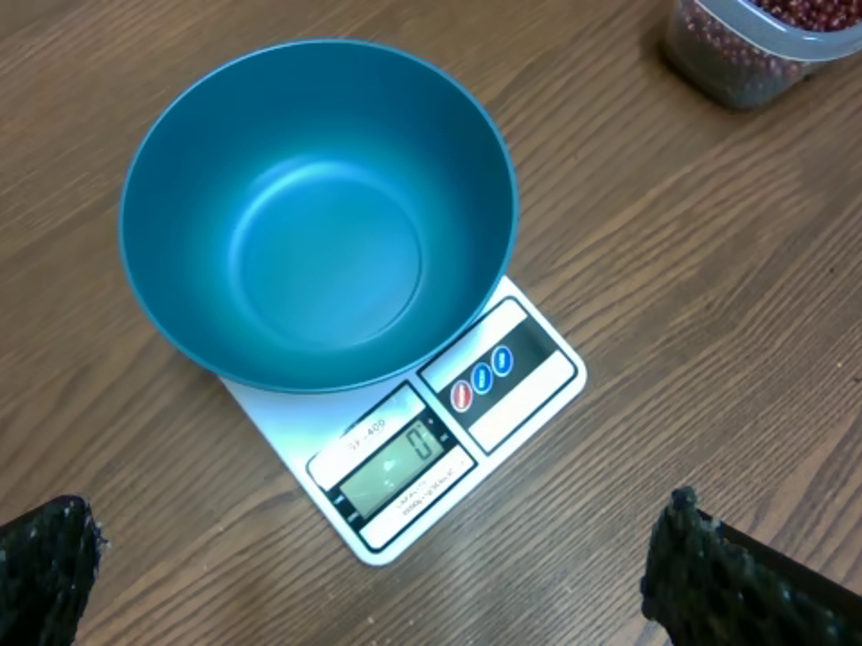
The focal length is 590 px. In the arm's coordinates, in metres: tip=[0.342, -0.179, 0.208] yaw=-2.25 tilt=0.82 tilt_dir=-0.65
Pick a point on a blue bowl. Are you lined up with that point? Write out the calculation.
Blue bowl: at (316, 216)
Going straight down, the gripper lands at: (390, 540)
Error right in the picture ≈ -0.039 m
Error up in the picture ≈ 0.160 m
Picture right, in the arm's axes = (cos(yaw), sin(yaw)) = (cos(-2.25), sin(-2.25)) = (-0.628, -0.778)
Picture up, in the arm's axes = (-sin(yaw), cos(yaw)) = (0.778, -0.628)
Move = error right · picture right + error up · picture up = -0.039 · (-0.628, -0.778) + 0.160 · (0.778, -0.628) = (0.149, -0.070) m
Target = tip + move = (0.342, -0.179) + (0.149, -0.070) = (0.491, -0.249) m
Length of the move = √(0.149² + (-0.070)²) = 0.165 m
Lined up (within 0.02 m)? 0.165 ≥ 0.02, so no
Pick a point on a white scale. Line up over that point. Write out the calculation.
White scale: at (496, 384)
Going straight down, the gripper lands at: (390, 540)
Error right in the picture ≈ 0.054 m
Error up in the picture ≈ 0.076 m
Picture right, in the arm's axes = (cos(yaw), sin(yaw)) = (cos(-2.25), sin(-2.25)) = (-0.628, -0.778)
Picture up, in the arm's axes = (-sin(yaw), cos(yaw)) = (0.778, -0.628)
Move = error right · picture right + error up · picture up = 0.054 · (-0.628, -0.778) + 0.076 · (0.778, -0.628) = (0.025, -0.090) m
Target = tip + move = (0.342, -0.179) + (0.025, -0.090) = (0.367, -0.269) m
Length of the move = √(0.025² + (-0.090)²) = 0.093 m
Lined up before moving (within 0.02 m)? 0.093 ≥ 0.02, so no
